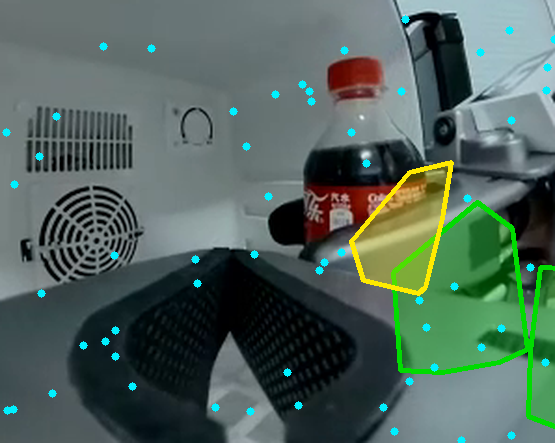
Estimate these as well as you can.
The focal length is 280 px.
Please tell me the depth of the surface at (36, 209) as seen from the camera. 15.0 cm
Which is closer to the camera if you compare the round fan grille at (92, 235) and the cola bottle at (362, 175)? the cola bottle
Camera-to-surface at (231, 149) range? 31.2 cm
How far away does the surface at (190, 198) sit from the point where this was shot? 27.4 cm
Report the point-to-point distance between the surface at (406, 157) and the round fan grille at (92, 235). 20.2 cm
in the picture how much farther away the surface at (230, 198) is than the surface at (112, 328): 26.1 cm
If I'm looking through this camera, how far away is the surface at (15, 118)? 12.6 cm
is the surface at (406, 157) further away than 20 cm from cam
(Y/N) N
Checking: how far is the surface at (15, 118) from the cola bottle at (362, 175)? 20.6 cm
